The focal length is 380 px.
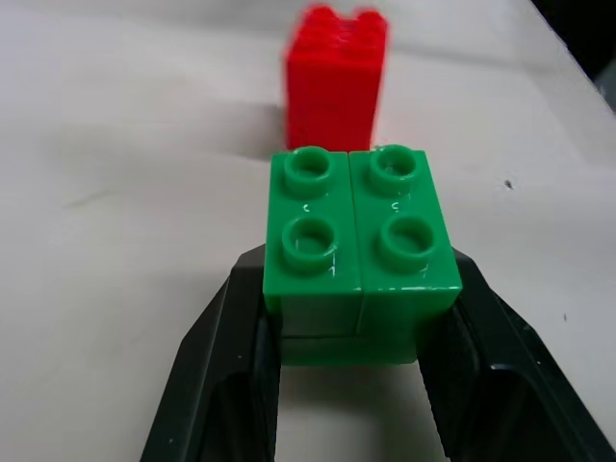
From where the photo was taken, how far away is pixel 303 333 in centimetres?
7.5

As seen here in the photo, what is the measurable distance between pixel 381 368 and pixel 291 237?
0.041m

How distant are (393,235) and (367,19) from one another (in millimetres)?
89

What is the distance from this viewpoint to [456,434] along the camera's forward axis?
6.7 centimetres

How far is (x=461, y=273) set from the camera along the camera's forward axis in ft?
0.255

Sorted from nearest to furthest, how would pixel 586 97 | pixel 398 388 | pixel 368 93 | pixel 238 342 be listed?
pixel 238 342 < pixel 398 388 < pixel 368 93 < pixel 586 97

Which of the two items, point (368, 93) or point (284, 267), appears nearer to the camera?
point (284, 267)

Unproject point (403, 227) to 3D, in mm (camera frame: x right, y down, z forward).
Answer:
(18, -1, 71)

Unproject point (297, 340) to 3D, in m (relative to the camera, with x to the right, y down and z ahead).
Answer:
(-0.002, 0.022, 0.077)

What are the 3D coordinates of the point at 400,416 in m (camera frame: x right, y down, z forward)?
(0.021, 0.041, 0.083)

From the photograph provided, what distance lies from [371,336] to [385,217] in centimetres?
2.4

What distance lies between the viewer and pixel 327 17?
4.93 inches

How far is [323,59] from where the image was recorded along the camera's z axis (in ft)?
0.369

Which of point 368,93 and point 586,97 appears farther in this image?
point 586,97

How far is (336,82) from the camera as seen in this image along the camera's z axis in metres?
0.116

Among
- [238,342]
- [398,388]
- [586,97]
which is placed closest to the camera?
[238,342]

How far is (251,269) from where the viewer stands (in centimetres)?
8.2

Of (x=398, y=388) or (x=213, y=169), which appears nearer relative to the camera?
(x=398, y=388)

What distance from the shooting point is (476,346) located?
62 millimetres

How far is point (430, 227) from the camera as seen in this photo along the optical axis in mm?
69

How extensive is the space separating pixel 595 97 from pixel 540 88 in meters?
0.025

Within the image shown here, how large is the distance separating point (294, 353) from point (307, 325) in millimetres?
13
